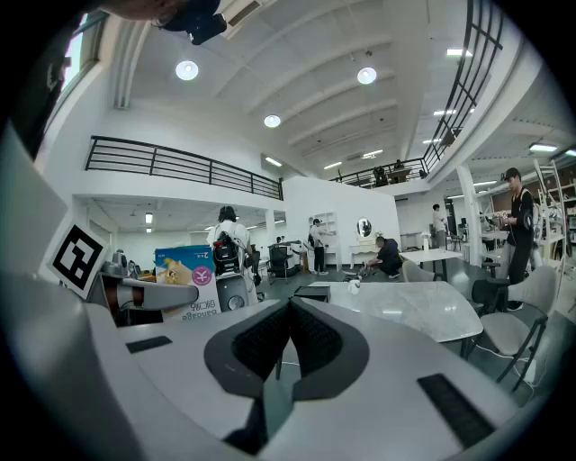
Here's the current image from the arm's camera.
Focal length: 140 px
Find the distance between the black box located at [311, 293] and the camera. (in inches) The black box located at [311, 293] sits about 36.0 inches away.
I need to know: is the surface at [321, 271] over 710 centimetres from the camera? No.
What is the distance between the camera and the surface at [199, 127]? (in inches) About 122.2 inches.
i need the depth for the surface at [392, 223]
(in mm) It's about 3527 millimetres away.
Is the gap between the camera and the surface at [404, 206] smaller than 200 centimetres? No.
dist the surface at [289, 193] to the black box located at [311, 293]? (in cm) approx 505.1 centimetres
